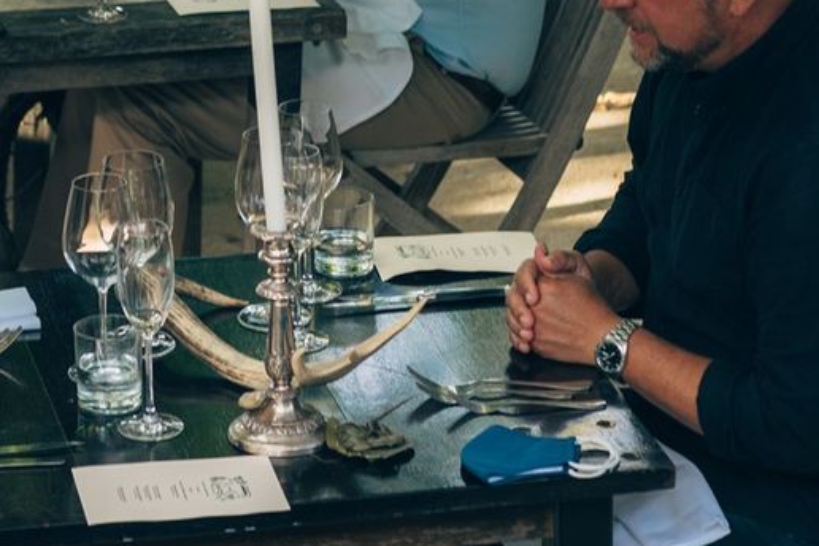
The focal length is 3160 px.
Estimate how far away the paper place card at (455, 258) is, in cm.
375.2
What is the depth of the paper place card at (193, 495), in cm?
316.6
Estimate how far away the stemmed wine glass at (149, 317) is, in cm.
337.1
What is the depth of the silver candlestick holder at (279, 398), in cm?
330.9
